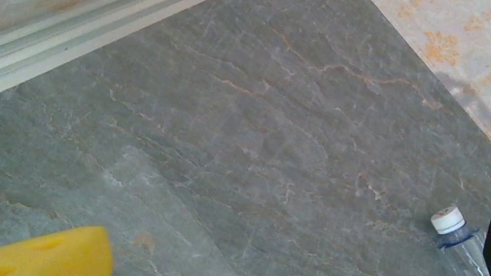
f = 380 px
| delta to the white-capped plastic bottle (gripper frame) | right by 0.172 metres, down by 0.237 metres, forward by 0.222 metres |
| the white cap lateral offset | right by 0.163 metres |
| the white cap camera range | 0.406 metres |
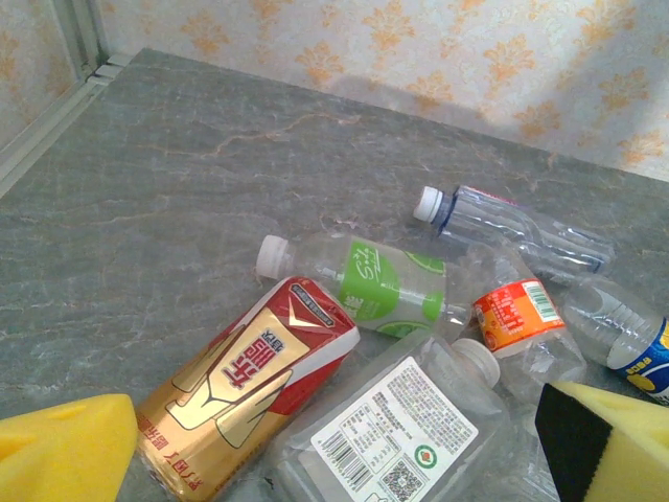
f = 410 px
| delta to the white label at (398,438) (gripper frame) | right by 0.037 metres, down by 0.125 metres, forward by 0.095 metres |
